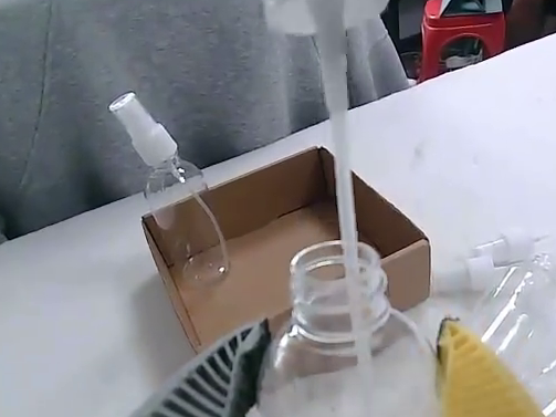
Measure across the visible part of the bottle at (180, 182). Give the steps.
True size ≈ 4.0 cm
Opposite edges: (145, 197), (202, 174)
Size in pixels = sqrt((202 - 145)^2 + (197 - 174)^2) = 61 px
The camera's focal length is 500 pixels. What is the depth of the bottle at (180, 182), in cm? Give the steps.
Depth = focal length * true size / size in pixels = 500 * 4.0 / 61 = 32.8 cm
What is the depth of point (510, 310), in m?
0.315
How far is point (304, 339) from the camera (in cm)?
10.8
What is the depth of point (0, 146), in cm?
44.0
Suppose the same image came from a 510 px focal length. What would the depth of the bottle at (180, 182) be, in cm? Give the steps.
Depth = focal length * true size / size in pixels = 510 * 4.0 / 61 = 33.4 cm
